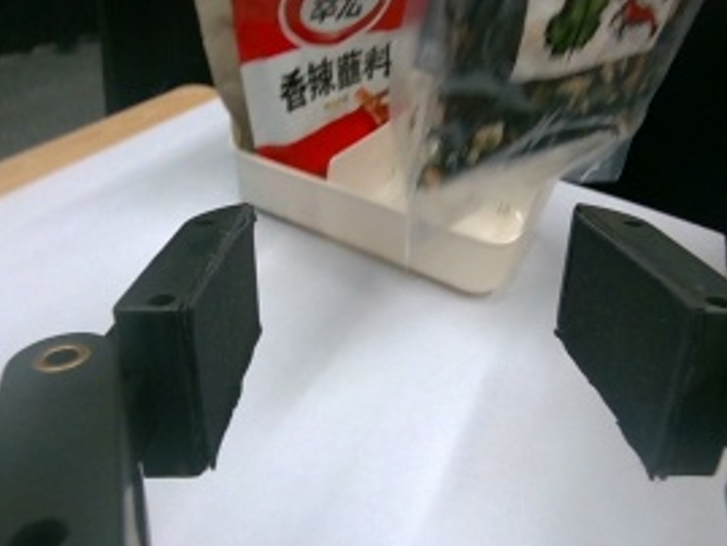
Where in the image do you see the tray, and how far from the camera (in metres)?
(449, 260), 0.385 metres

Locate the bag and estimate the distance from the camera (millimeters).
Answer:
[531,74], 242 millimeters

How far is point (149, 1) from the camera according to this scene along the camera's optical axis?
48.25 inches

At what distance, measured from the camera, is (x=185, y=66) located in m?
1.29

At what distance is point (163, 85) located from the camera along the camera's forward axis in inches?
51.72

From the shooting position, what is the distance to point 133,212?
0.43 metres

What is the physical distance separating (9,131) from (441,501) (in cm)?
201.4

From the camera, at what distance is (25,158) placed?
1.577 ft

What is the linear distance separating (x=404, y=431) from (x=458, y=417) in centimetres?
3.2

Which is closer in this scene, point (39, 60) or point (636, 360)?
point (636, 360)

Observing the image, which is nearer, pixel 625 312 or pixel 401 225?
pixel 625 312

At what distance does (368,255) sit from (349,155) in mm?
74

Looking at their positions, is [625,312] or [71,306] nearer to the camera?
[625,312]

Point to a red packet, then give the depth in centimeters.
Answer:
(328, 60), 41.3 centimeters

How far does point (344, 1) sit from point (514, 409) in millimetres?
285

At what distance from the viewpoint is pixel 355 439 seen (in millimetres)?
297

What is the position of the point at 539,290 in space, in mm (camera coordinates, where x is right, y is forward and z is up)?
(125, 416, -13)

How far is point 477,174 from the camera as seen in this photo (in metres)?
0.26

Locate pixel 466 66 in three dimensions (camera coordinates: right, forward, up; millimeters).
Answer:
(40, 226, 80)

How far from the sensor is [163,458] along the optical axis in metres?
0.08
